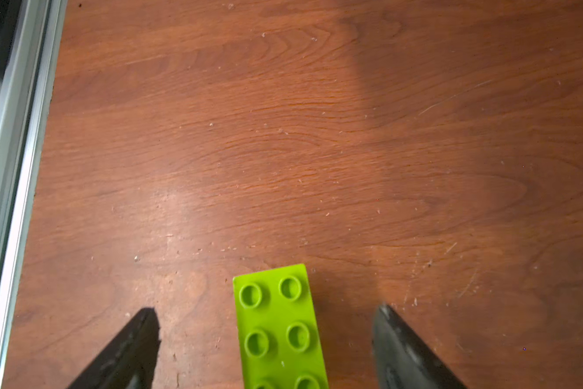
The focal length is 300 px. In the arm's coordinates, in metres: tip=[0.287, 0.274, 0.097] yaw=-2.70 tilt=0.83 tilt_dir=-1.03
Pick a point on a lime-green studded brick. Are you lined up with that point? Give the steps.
Lime-green studded brick: pixel (285, 377)
Spot straight below the gripper: (275, 315)
Error right in the image ≈ 0.004 m
Error up in the image ≈ -0.018 m
Image right, in the arm's axes = (cos(yaw), sin(yaw)) = (cos(-2.70), sin(-2.70)) = (-0.904, -0.427)
Image up, in the arm's axes = (-sin(yaw), cos(yaw)) = (0.427, -0.904)
Move = error right * image right + error up * image up = 0.004 * (-0.904, -0.427) + (-0.018) * (0.427, -0.904) = (-0.011, 0.015) m
Target = tip + move = (0.287, 0.274) + (-0.011, 0.015) = (0.276, 0.289) m
Length of the move = sqrt((-0.011)^2 + 0.015^2) = 0.019 m
Lined up (within 0.02 m)? 0.019 < 0.02, so yes
